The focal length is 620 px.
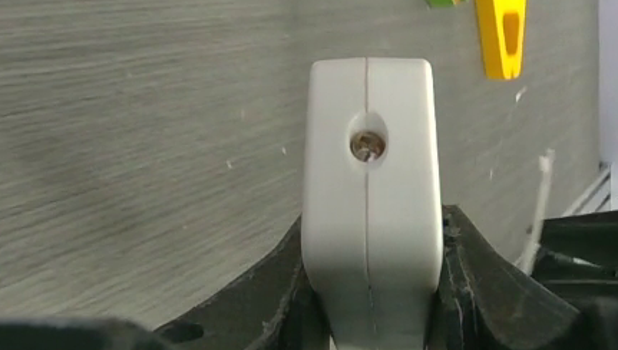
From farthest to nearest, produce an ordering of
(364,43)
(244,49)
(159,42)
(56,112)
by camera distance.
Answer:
(364,43)
(244,49)
(159,42)
(56,112)

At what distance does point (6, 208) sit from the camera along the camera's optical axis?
0.206m

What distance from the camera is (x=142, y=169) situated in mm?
242

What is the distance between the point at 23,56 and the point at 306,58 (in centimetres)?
13.6

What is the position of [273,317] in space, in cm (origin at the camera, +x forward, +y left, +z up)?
(8.1, 0.4, -1.8)

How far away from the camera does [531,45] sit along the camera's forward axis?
0.544m

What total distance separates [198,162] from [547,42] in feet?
1.458

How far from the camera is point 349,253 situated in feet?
0.305

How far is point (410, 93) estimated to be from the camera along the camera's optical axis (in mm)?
96

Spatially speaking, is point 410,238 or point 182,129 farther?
point 182,129

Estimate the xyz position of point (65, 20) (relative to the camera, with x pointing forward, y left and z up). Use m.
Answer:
(0.213, 0.079, 0.051)

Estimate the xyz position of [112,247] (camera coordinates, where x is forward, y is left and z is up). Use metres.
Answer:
(0.236, 0.069, -0.025)

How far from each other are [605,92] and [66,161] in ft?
2.439

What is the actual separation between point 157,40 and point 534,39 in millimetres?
418

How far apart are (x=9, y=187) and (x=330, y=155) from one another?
146 millimetres

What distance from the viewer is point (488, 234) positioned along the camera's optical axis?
0.501 m

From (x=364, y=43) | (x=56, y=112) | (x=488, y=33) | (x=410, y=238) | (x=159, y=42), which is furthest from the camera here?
(x=488, y=33)

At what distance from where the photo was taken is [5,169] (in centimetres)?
20.4

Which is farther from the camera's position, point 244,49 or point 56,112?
point 244,49

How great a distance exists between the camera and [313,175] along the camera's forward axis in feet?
0.311

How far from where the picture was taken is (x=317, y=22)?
1.016 ft

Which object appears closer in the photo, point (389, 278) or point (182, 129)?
point (389, 278)

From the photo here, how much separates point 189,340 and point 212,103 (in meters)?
0.198
